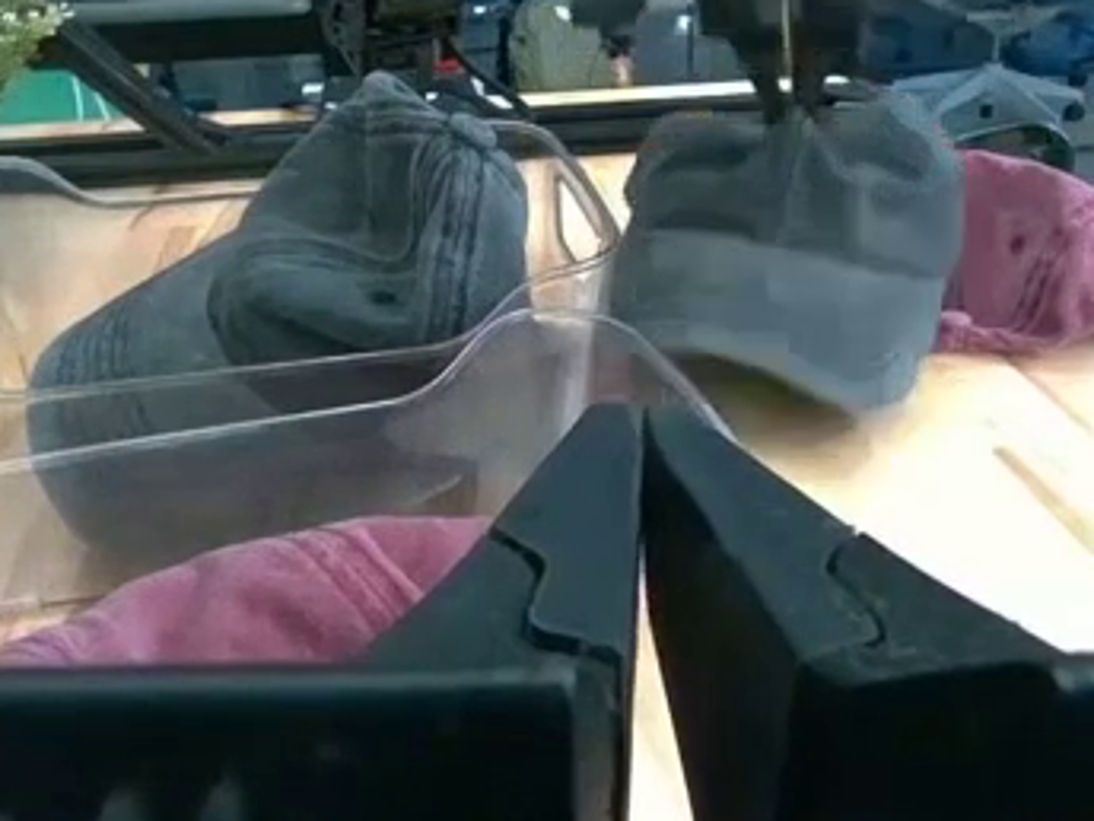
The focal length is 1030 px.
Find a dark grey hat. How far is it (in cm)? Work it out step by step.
Position in the image: (783, 262)
Opposite edges: (631, 181), (949, 274)
Size in the image = sqrt((949 - 631)^2 + (274 - 181)^2) = 331 px
Physical size: about 14.5 cm
Distance from the camera = focal length * physical size / size in the image = 1030 * 14.5 / 331 = 45.1 cm
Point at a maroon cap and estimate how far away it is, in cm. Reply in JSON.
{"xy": [1066, 275], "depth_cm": 46.8}
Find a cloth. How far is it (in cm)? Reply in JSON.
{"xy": [284, 599], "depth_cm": 25.1}
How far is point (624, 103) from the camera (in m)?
0.831
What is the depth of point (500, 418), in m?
0.324
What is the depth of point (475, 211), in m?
0.322
